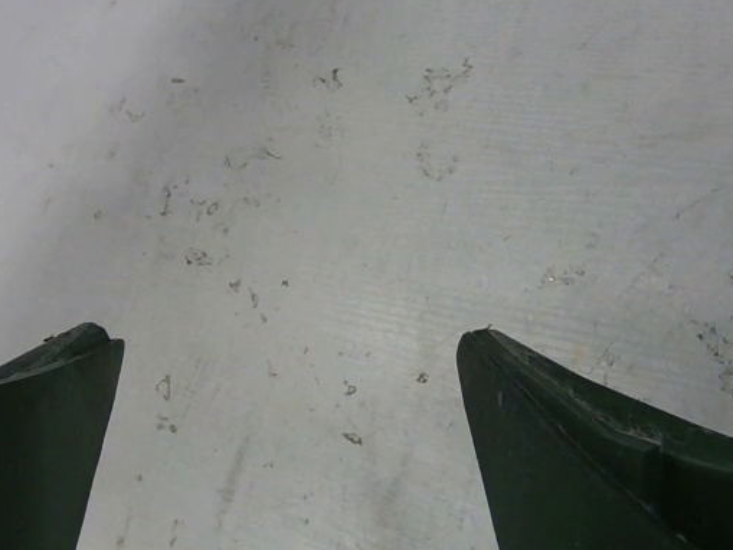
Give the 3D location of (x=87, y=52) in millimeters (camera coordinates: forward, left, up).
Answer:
(476, 224, 179)

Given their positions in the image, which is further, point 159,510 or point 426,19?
point 426,19

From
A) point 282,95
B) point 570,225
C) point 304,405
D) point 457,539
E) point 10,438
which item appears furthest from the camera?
point 282,95

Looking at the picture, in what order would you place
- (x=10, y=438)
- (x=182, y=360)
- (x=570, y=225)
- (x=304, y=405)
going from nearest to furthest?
(x=10, y=438) → (x=570, y=225) → (x=304, y=405) → (x=182, y=360)

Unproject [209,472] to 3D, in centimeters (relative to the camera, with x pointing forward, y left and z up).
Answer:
(32.8, 8.4, -10.6)

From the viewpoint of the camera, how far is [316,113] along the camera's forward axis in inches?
14.56

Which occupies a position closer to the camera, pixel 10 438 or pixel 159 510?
pixel 10 438

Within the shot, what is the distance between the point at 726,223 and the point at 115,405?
0.328m

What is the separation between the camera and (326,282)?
1.097 ft

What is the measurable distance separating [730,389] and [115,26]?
466 millimetres

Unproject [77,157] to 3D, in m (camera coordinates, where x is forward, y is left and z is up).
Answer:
(0.444, 0.216, 0.088)

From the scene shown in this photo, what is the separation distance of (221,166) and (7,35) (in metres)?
0.313

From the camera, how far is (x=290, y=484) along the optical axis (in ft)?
1.017

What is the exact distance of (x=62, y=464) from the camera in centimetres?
11.2

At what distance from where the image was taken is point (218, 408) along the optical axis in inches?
13.28

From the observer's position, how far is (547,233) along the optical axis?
29.8 cm

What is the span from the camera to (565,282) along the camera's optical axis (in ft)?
0.948

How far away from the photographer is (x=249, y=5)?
41.9cm

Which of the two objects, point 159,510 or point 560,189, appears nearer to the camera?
point 560,189

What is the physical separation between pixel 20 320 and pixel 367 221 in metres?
0.265

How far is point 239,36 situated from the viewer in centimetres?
41.3

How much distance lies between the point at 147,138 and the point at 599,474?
399 mm

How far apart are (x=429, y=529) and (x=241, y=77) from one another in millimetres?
292
